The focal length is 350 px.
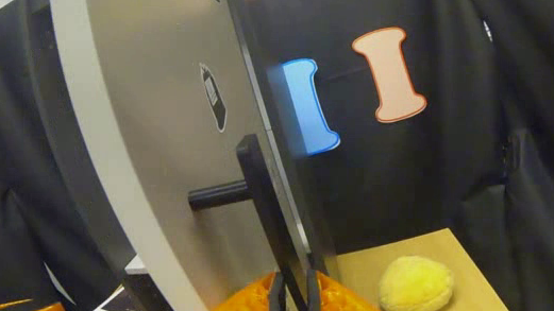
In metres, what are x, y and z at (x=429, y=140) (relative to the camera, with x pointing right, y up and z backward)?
(0.456, 0.046, -0.948)

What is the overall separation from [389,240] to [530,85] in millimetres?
689

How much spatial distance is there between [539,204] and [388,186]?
0.477 meters

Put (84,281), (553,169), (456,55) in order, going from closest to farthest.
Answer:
(553,169) < (456,55) < (84,281)

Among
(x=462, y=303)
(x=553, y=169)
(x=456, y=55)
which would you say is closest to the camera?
(x=462, y=303)

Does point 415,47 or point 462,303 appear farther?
point 415,47

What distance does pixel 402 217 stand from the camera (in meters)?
1.014

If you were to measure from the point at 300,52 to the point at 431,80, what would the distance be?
397 mm

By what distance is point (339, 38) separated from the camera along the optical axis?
884mm

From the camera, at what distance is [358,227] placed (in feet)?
3.373

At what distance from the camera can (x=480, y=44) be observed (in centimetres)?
80.8

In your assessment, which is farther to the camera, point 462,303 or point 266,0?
point 266,0

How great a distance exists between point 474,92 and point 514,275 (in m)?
0.716

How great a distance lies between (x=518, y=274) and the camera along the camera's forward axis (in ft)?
2.828

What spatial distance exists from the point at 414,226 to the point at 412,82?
52.3 cm

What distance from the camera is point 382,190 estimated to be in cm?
99.1

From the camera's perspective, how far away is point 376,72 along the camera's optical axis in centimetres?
90.3

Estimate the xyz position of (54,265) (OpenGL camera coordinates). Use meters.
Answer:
(-0.801, -0.463, -0.974)

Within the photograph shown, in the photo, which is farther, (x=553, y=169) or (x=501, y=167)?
(x=501, y=167)

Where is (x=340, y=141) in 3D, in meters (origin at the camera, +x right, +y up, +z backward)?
(0.181, 0.044, -0.954)

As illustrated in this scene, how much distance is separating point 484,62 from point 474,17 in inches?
6.05

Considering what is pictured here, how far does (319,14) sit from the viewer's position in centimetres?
86.9

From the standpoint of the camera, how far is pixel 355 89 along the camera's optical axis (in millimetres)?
916
